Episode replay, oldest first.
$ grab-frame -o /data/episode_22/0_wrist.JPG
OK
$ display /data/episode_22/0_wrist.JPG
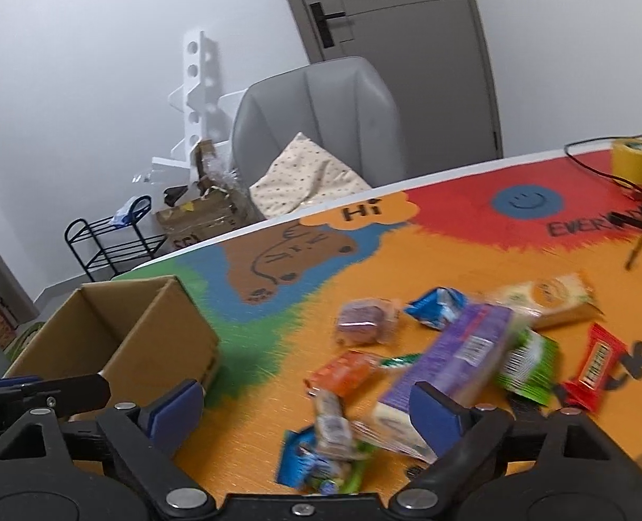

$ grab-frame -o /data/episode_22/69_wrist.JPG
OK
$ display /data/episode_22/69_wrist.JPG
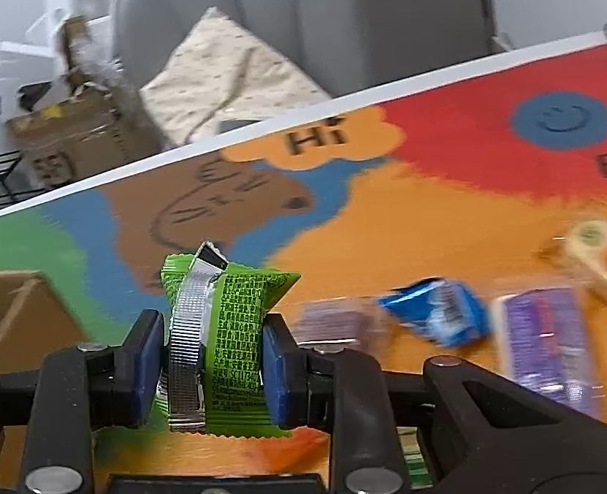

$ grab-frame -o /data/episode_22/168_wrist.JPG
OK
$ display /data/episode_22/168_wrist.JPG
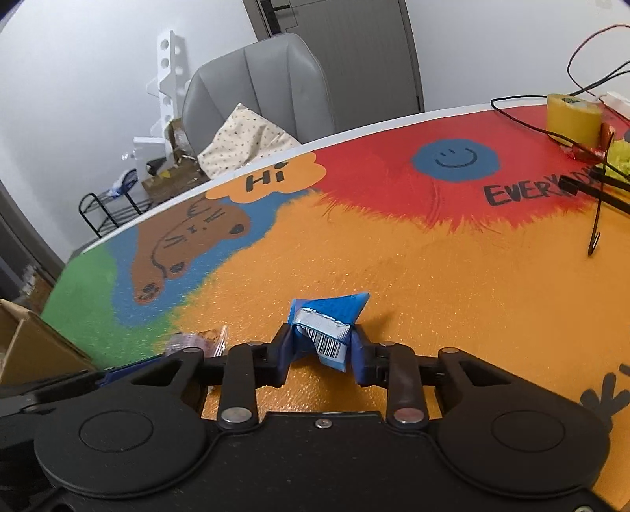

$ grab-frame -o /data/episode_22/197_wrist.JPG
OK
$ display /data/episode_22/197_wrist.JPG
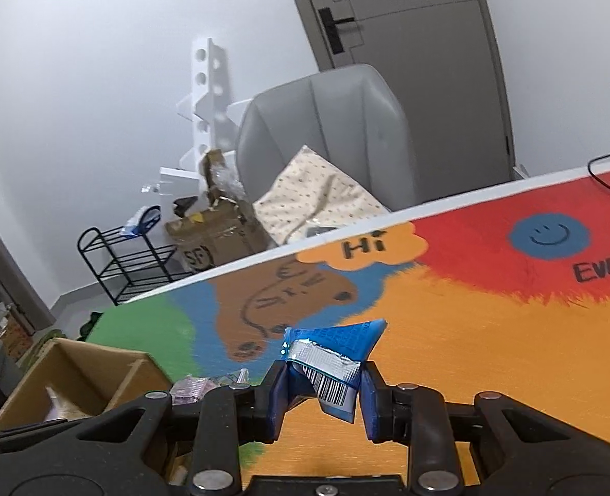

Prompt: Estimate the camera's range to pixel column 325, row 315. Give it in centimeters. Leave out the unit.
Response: 38.3

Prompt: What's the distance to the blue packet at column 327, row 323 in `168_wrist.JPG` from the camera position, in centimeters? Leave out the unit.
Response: 13.0

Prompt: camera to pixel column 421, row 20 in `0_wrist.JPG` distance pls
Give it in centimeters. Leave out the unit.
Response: 160.7

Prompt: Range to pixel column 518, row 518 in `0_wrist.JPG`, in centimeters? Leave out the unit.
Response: 4.6

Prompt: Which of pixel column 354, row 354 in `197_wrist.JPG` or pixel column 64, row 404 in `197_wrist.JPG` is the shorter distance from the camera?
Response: pixel column 354, row 354 in `197_wrist.JPG`

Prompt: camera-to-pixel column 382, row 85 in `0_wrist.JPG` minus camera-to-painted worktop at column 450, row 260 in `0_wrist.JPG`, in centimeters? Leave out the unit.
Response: 56.4

